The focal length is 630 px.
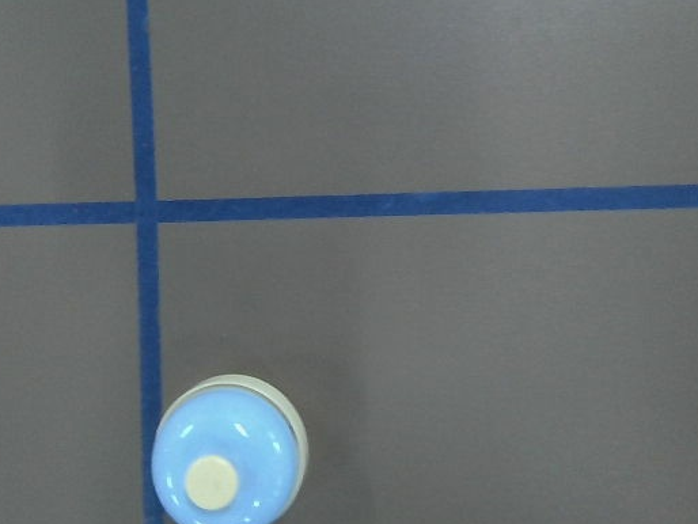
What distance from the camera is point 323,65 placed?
11.26 inches

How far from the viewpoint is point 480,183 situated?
11.16 inches

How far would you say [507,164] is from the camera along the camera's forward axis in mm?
282

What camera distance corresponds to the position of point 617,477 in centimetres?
28.4

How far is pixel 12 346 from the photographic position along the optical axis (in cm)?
29.8

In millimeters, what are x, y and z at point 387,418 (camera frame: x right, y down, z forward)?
(18, 72, 289)

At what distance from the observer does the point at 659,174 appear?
0.914 ft

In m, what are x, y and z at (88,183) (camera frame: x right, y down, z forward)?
(-0.124, -0.037, 0.294)

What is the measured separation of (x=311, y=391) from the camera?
0.954 ft

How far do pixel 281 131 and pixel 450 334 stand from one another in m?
0.121

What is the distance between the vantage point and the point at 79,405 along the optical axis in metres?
0.297

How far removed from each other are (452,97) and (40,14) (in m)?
0.201

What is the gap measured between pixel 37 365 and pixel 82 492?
64mm

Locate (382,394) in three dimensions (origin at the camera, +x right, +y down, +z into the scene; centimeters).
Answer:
(1.5, 6.1, 28.9)

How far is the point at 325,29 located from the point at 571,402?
0.202 metres

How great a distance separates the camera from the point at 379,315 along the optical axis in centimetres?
28.8

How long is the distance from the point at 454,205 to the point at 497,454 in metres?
0.114

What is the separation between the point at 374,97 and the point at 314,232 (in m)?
0.068
